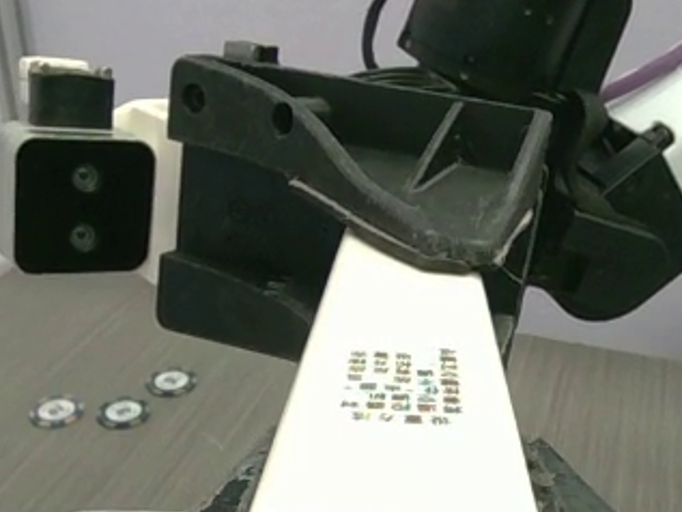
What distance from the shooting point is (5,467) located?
26.93 inches

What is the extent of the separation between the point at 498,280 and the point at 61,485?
0.51 m

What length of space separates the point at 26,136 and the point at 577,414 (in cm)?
56.0

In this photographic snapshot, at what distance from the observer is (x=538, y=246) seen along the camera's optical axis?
0.34m

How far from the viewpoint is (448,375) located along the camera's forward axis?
12.3 cm

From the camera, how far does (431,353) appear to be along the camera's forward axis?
131 millimetres

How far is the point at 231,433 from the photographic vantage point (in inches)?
28.20

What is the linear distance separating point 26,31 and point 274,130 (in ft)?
2.62

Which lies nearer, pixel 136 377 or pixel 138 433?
pixel 138 433

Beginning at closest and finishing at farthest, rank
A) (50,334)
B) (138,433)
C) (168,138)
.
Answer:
(168,138) < (138,433) < (50,334)

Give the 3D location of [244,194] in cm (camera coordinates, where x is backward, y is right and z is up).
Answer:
(-26.2, -2.6, 1.6)

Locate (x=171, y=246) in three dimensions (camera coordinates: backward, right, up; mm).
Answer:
(-297, -52, 2)

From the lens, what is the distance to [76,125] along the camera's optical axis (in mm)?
291

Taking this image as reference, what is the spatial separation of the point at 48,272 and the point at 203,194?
0.193 ft

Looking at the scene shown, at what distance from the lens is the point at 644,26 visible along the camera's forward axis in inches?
29.64

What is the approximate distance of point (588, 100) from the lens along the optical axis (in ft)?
1.11

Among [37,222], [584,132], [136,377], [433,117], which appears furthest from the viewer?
[136,377]

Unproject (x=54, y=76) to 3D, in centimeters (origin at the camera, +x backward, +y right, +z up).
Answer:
(-28.9, -8.4, 5.2)

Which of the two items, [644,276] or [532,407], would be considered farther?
[532,407]

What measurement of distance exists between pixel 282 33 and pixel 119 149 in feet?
1.96

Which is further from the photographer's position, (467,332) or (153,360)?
(153,360)

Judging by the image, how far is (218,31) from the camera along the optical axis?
0.88m

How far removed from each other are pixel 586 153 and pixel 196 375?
51.1 centimetres
